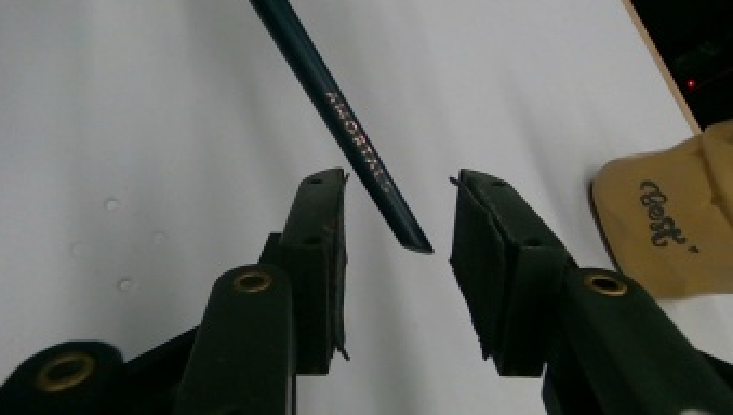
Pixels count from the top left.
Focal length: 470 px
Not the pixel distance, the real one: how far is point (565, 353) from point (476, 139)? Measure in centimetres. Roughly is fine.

17 centimetres.

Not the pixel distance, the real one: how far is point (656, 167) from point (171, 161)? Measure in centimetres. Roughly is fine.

22 centimetres.

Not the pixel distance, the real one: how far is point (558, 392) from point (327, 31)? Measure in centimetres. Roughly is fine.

17 centimetres.

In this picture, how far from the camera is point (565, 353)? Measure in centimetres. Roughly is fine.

7 centimetres.

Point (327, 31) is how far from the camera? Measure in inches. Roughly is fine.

8 inches.

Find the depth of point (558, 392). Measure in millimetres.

71 millimetres.

